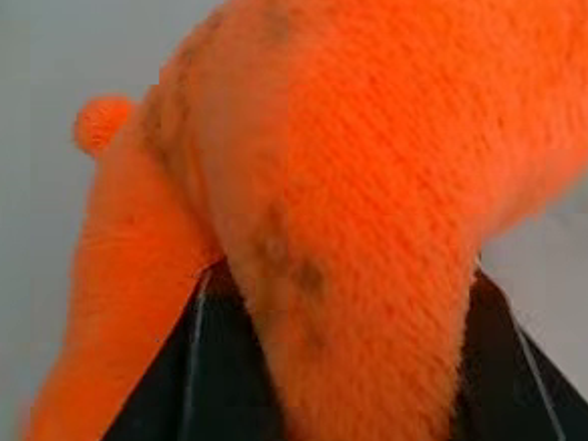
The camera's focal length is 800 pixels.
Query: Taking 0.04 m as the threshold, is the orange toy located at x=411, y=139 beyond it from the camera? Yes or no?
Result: yes
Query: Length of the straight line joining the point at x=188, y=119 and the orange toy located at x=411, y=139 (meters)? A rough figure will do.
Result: 0.04 m
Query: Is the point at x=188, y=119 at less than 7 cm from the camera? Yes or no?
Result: no
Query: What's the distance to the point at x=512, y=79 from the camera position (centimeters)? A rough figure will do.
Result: 8 cm
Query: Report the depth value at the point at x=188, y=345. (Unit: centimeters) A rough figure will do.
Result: 7 cm
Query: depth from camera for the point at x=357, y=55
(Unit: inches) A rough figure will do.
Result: 3 in
